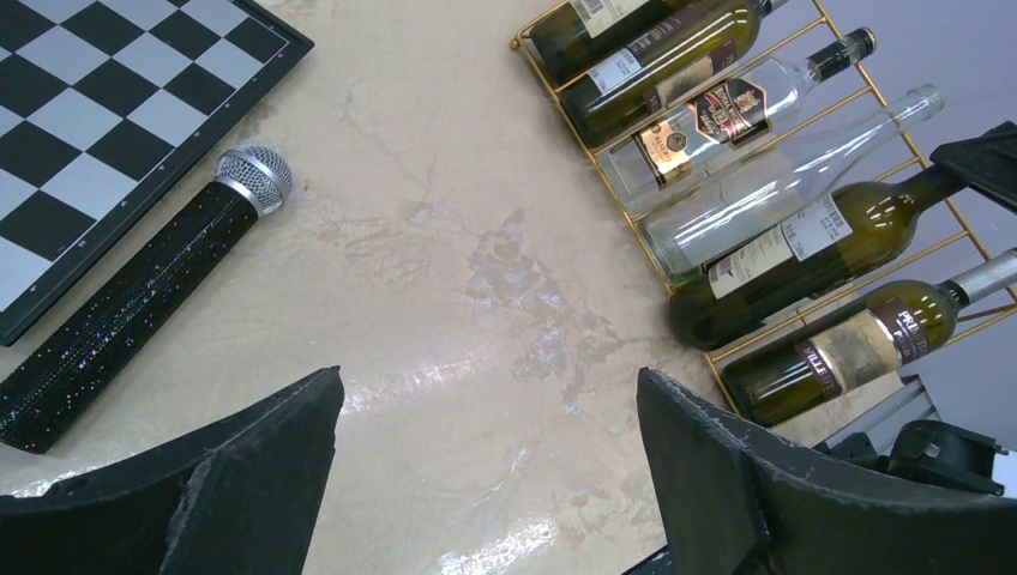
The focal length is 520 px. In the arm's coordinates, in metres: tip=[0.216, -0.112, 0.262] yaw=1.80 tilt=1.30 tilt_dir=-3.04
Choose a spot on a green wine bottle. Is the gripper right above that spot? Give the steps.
Green wine bottle: at (792, 256)
Where the gripper would land: (338, 464)
Gap right in the image ~ 0.363 m
Gap up in the image ~ 0.193 m
Image right, in the arm's axes = (cos(yaw), sin(yaw)) = (cos(1.80), sin(1.80)) = (-0.227, 0.974)
Image up, in the arm's axes = (-sin(yaw), cos(yaw)) = (-0.974, -0.227)
Move = gap right * image right + gap up * image up = 0.363 * (-0.227, 0.974) + 0.193 * (-0.974, -0.227) = (-0.270, 0.310) m
Target = tip + move = (0.216, -0.112) + (-0.270, 0.310) = (-0.054, 0.198) m
Length of the move = sqrt((-0.270)**2 + 0.310**2) = 0.411 m
Lined up (within 0.02 m)? 0.411 >= 0.02, so no
